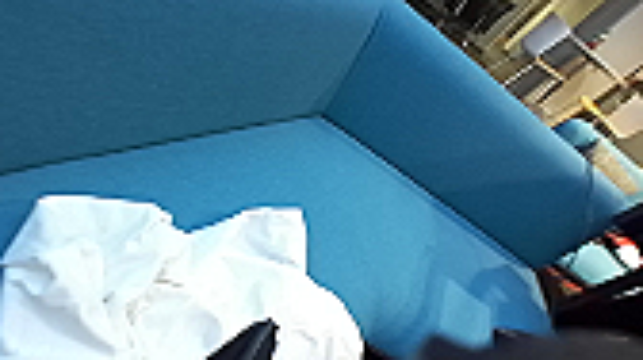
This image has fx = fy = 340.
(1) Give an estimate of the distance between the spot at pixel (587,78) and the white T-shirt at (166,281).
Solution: 380.7 cm
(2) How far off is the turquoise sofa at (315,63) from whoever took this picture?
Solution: 75.4 cm
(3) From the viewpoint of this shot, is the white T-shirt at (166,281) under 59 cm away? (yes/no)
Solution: yes
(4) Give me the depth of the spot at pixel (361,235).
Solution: 72.3 cm
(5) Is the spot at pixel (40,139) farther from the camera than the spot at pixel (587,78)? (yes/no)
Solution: no
